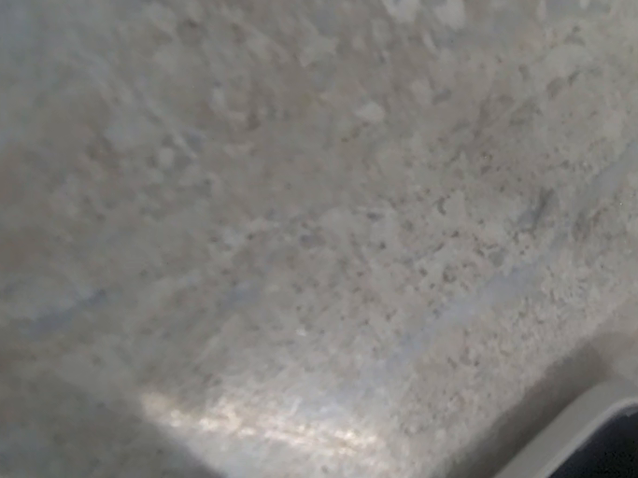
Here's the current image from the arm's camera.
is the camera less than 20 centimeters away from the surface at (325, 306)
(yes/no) yes
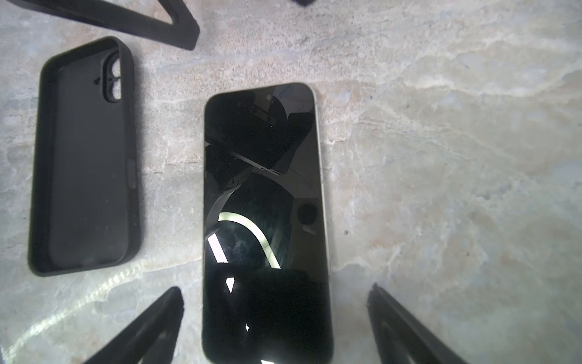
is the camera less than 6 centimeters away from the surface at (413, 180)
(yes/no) no
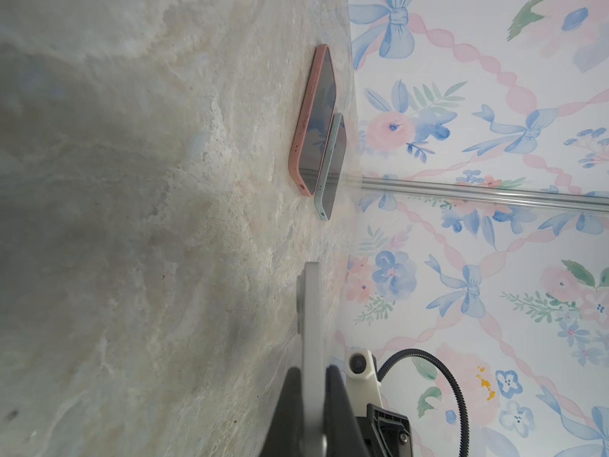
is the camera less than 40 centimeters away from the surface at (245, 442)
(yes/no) yes
